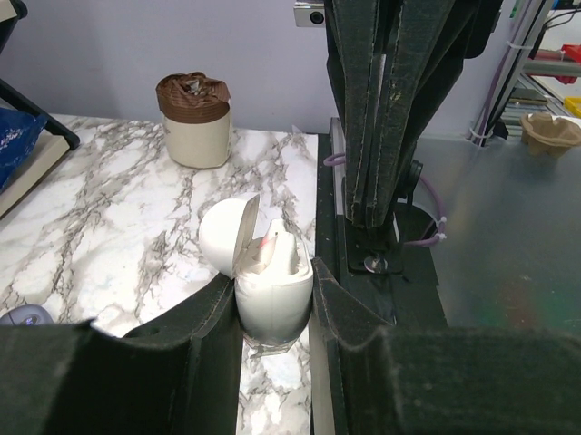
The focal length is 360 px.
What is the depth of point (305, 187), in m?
0.58
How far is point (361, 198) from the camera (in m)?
0.11
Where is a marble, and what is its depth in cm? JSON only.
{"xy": [100, 245], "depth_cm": 46.1}
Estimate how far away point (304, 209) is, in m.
0.54
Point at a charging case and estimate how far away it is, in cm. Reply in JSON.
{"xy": [270, 267], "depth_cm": 10.2}
